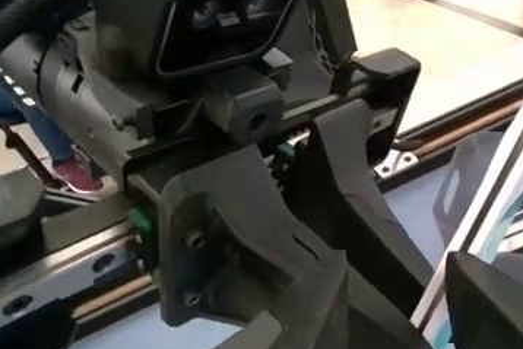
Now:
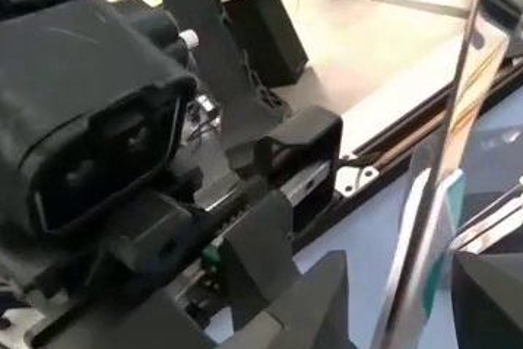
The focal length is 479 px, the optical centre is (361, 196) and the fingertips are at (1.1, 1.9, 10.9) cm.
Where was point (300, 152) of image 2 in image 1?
[372, 93]
